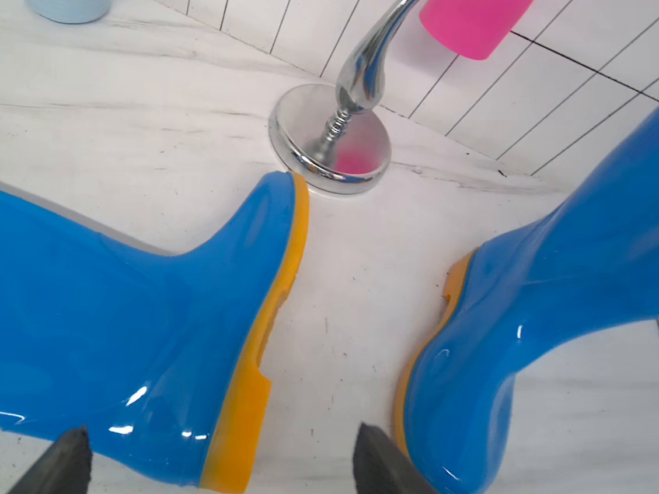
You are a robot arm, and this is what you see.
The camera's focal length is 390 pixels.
the spot at pixel (606,218) depth estimate = 33.0 centimeters
the spot at pixel (68,329)–the spot at pixel (184,161) distance = 20.7 centimeters
more remote of the spot at pixel (225,288) and the spot at pixel (408,64) = the spot at pixel (408,64)
the spot at pixel (550,242) distance to camera = 35.8 centimeters
